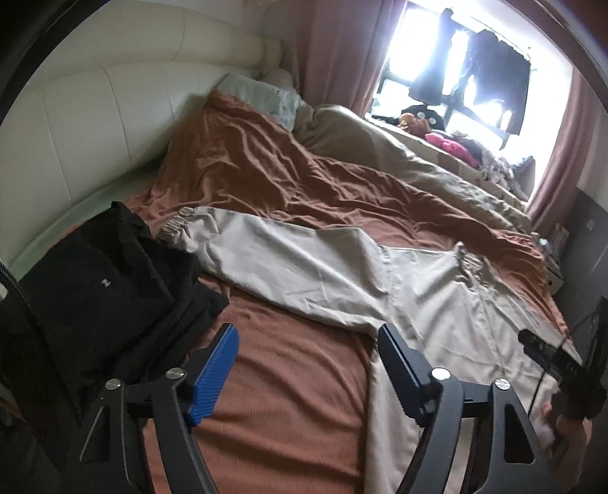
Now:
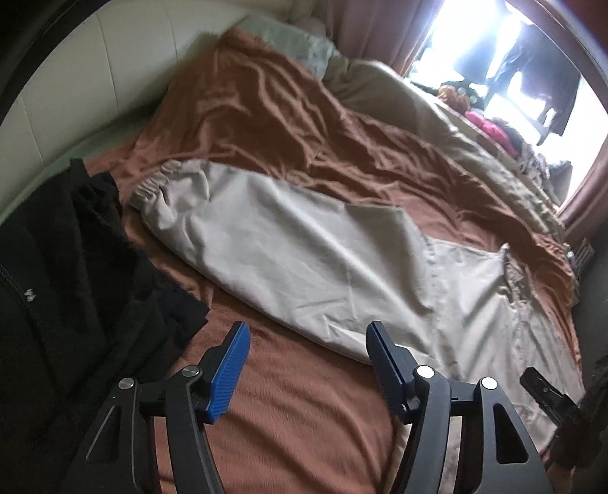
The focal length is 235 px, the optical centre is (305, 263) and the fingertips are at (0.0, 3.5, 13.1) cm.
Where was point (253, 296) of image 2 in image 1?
[256, 289]
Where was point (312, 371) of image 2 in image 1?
[300, 333]
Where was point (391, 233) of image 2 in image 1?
[350, 245]
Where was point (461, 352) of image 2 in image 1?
[416, 320]
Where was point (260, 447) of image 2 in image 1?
[268, 383]
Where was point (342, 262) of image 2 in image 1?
[314, 267]
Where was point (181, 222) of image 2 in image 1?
[203, 248]
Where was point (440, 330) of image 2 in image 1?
[396, 306]
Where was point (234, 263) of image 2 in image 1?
[241, 271]
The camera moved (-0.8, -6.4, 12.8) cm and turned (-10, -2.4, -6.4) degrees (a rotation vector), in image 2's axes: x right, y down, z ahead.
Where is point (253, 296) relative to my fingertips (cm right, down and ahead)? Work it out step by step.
In image 1: (256, 289)
Lens distortion: small
With the camera's turn undone = (256, 289) rotated by (10, 2.4, 6.4) degrees = (266, 243)
Disparity in y = 243 - 296 = -53 px
Pixels from centre = 243 - 263 = -20 px
Depth = (focal length · move down - pixels from centre · move ahead) / disparity = (235 · (-6.4) - (-20) · 12.8) / (-53) = (-1504 - (-256)) / (-53) = -1248 / (-53) = 23.5 cm
Right of the camera = (x - centre x) · depth / focal length = (253 - 305) · 23.5 / 235 = -5.2 cm
Down from the camera = (y - centre y) · depth / focal length = (296 - 263) · 23.5 / 235 = 3.3 cm
Offset = (right, down, depth) - fingertips = (-5.2, 3.3, 23.5) - (0.0, 3.5, 13.1) = (-5.2, -0.2, 10.4) cm
If I closed now, would that point be between the fingertips? no
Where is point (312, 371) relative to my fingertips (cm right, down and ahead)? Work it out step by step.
In image 1: (300, 333)
Lens distortion: too large to triangulate
Depth ≈ 21.0 cm
Right of the camera ≈ 0.7 cm
Down from the camera ≈ 10.5 cm
Offset = (right, down, depth) - fingertips = (0.7, 10.5, 21.0) - (0.0, 3.5, 13.1) = (0.7, 7.0, 7.9) cm
If I closed now, would that point be between the fingertips? no
